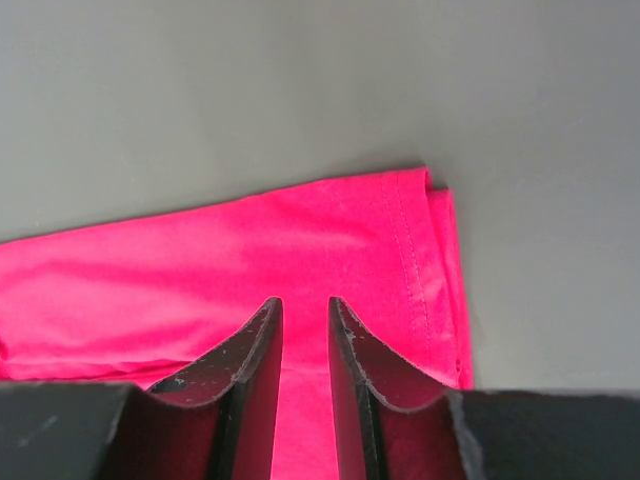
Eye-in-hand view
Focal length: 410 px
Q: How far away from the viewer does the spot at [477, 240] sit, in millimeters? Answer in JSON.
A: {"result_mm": 204}
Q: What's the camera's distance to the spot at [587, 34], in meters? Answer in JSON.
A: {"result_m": 0.175}
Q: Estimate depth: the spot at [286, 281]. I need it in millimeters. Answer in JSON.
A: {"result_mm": 236}
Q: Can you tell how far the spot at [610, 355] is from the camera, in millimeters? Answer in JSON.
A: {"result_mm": 196}
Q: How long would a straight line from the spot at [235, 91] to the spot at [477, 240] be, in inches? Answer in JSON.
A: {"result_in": 5.9}
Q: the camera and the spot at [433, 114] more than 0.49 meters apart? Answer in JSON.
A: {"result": false}
